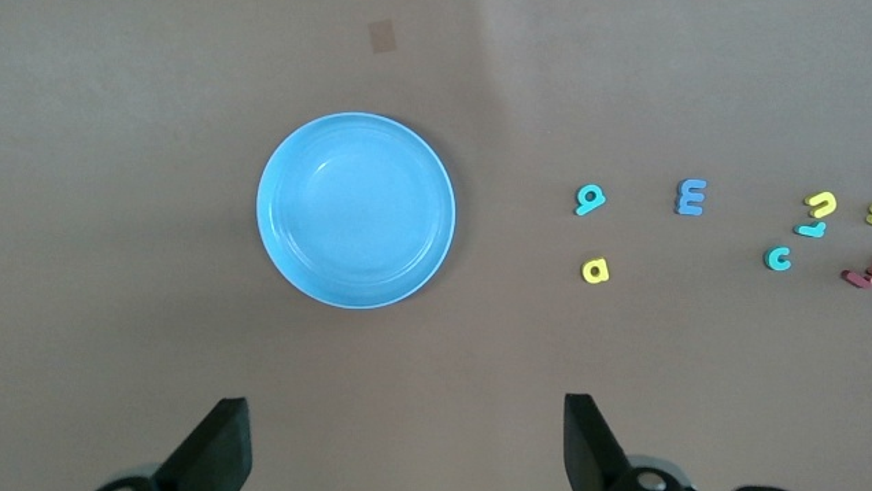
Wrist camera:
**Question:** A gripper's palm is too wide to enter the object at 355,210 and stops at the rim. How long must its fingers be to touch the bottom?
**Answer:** approx. 0.020 m

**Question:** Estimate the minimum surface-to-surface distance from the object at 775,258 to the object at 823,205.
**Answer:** approx. 0.039 m

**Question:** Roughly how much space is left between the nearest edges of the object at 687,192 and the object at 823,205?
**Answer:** approx. 0.100 m

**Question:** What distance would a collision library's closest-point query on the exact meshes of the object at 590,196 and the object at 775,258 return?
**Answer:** approx. 0.177 m

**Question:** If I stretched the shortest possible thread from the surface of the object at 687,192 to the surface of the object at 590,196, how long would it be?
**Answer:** approx. 0.073 m

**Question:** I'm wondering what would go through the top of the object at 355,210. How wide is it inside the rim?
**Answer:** approx. 0.187 m

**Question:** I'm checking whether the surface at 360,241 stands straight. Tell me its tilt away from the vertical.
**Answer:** approx. 90°

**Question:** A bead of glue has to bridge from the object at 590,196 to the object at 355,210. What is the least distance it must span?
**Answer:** approx. 0.126 m

